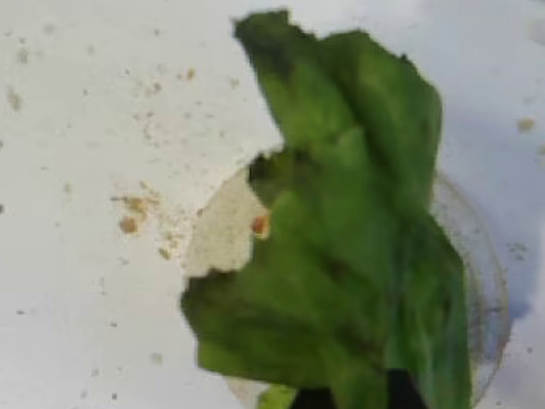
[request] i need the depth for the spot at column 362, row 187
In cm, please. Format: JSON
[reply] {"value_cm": 10.2}
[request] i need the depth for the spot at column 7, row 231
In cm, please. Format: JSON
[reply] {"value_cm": 24.8}
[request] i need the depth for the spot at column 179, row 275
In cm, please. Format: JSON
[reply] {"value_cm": 23.7}
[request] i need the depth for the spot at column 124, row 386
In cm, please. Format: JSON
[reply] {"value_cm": 25.1}
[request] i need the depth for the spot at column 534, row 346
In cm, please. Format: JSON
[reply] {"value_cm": 21.4}
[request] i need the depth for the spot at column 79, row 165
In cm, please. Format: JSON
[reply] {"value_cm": 23.6}
